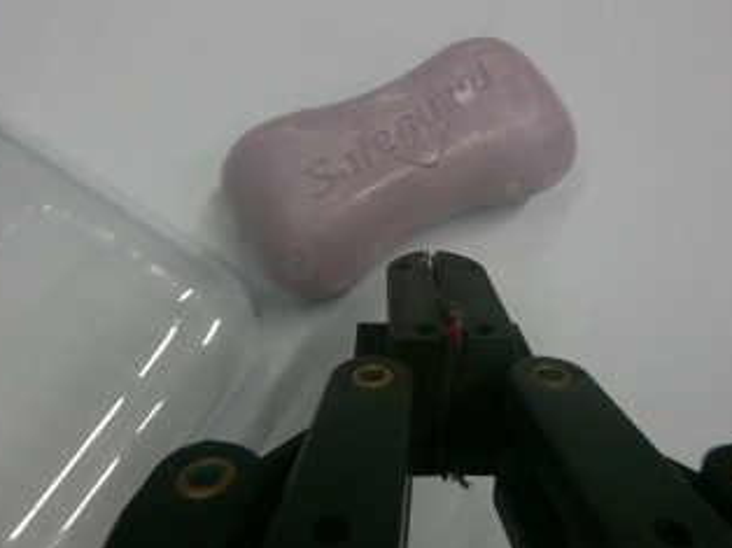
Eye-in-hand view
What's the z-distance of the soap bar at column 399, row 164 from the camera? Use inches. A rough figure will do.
Approximately 5 inches.

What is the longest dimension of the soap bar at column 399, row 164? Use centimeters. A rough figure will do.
Approximately 9 centimeters.

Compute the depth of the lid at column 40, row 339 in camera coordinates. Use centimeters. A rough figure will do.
Approximately 14 centimeters.

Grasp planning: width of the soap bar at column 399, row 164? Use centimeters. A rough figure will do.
Approximately 4 centimeters.

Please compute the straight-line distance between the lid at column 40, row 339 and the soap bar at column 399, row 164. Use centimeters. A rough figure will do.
Approximately 11 centimeters.

